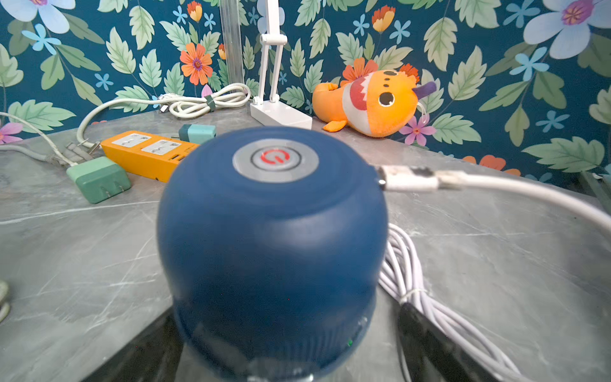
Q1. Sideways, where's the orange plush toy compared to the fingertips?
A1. Close to 5.1 inches to the right.

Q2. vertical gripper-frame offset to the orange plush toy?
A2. Around 2.2 inches up, I think.

